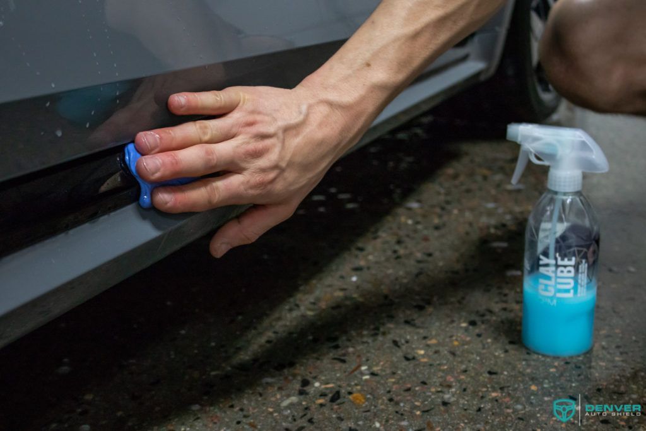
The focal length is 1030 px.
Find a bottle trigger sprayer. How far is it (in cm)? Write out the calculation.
Position in the image: (559, 240)
Endpoints: (557, 127), (561, 354)
Apparent span = sqrt((561 - 557)^2 + (354 - 127)^2) = 227 px
Physical span: about 24.0 cm
Depth = focal length * physical span / apparent span = 1030 * 24.0 / 227 = 108.9 cm
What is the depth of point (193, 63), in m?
0.930
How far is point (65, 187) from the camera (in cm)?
87.7
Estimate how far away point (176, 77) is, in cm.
92.0
